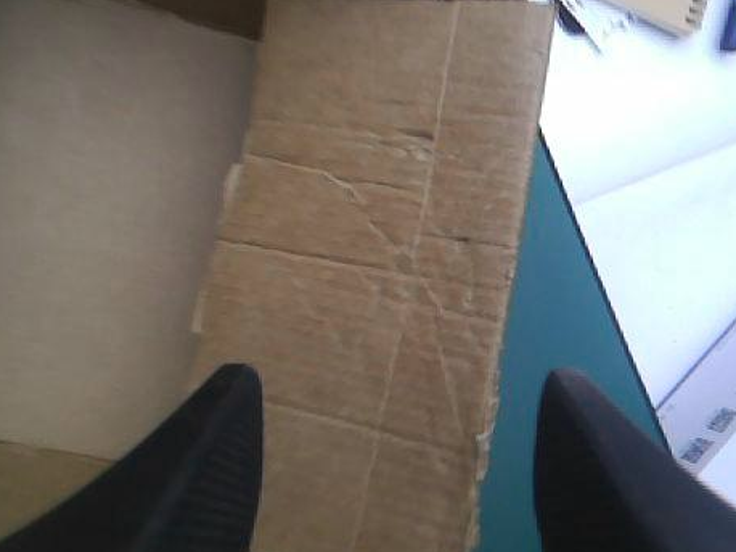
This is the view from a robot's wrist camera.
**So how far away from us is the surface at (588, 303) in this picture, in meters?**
0.362

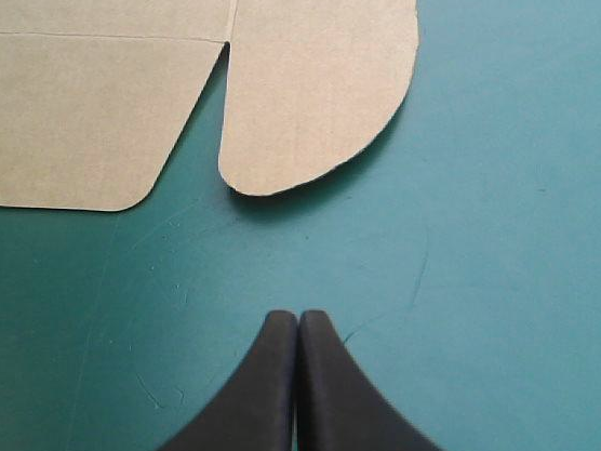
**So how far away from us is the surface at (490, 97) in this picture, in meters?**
0.259

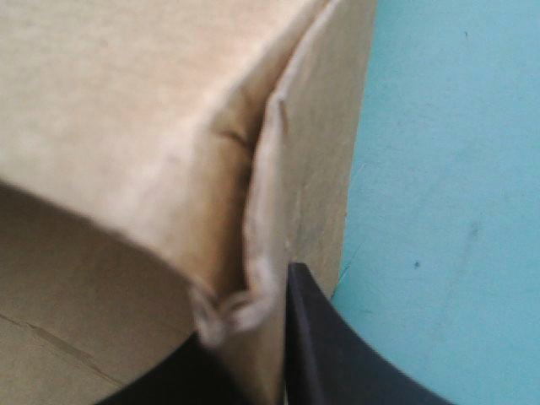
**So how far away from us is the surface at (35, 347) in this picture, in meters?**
0.232

